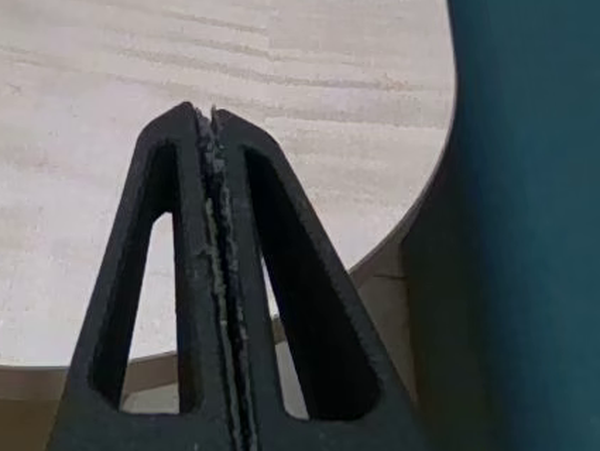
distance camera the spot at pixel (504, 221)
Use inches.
Around 28.7 inches.
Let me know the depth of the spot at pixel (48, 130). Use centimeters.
Depth: 30.8 centimeters.
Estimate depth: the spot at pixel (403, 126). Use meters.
The camera is 0.340 meters from the spot at pixel (403, 126).
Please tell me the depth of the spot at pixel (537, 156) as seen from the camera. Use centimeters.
Its depth is about 76.4 centimeters.
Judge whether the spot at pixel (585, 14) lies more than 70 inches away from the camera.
No
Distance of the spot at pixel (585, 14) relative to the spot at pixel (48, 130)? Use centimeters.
About 68.2 centimeters apart.
